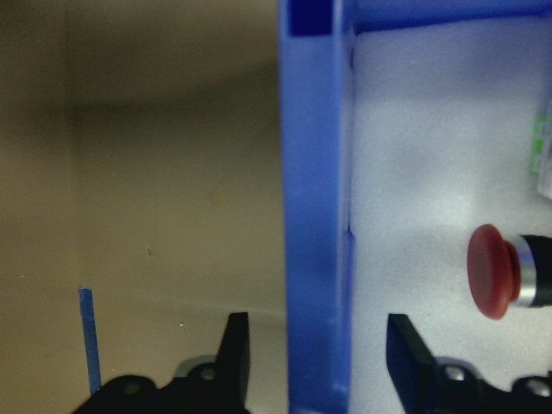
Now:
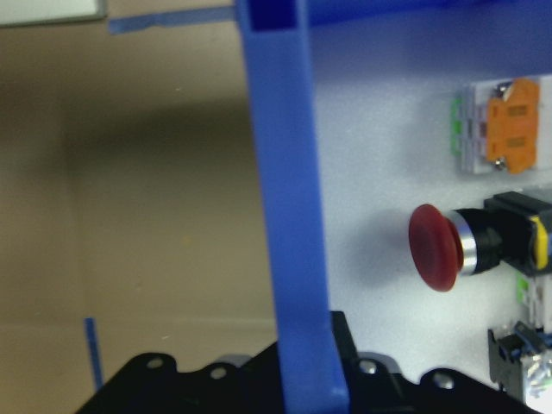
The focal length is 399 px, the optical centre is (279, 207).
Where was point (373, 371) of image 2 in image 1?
on the gripper
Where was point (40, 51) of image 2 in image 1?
out of view
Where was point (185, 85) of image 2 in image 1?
out of view
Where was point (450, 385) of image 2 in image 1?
on the gripper
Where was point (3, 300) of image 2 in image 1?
out of view
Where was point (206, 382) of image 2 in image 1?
on the gripper
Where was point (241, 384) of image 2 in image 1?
on the gripper
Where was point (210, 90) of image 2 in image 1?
out of view
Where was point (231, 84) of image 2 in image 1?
out of view
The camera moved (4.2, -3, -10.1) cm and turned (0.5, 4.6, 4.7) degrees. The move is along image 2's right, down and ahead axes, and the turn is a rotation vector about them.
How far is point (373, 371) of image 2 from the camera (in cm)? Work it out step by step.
In image 1: it moves with the camera, so can't triangulate
Estimated depth ≈ 10.9 cm
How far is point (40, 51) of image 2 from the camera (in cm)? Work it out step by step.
In image 1: out of view, so can't triangulate
Estimated depth ≈ 30.1 cm
